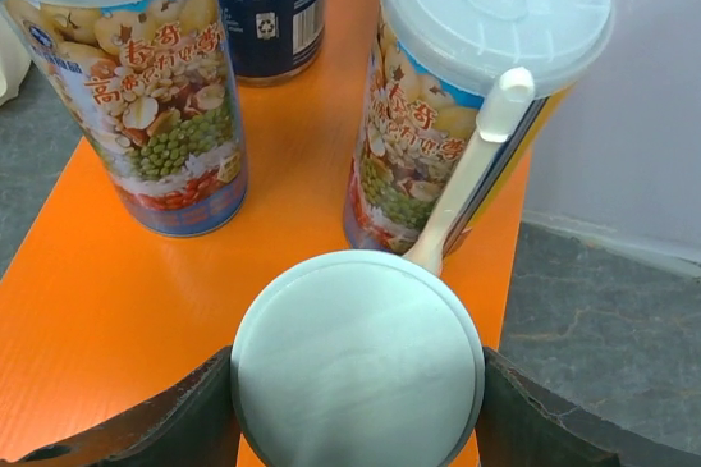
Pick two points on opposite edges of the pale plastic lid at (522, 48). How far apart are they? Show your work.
Physical size ~ 5.2 cm
Edge pixels: (406, 48), (603, 48)
Size in pixels = 603 - 406 = 197 px
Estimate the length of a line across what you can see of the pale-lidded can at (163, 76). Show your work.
Physical size ~ 5.8 cm
Edge pixels: (82, 128), (224, 39)
Size in pixels = sqrt((224 - 82)**2 + (128 - 39)**2) = 168 px
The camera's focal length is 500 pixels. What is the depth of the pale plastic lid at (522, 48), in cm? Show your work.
Depth = focal length * physical size / size in pixels = 500 * 5.2 / 197 = 13.2 cm
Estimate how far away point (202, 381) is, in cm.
11.4
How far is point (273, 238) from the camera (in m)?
0.256
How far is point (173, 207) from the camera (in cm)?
22.1
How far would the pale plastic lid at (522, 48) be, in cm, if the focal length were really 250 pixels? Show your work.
Depth = focal length * physical size / size in pixels = 250 * 5.2 / 197 = 6.6 cm
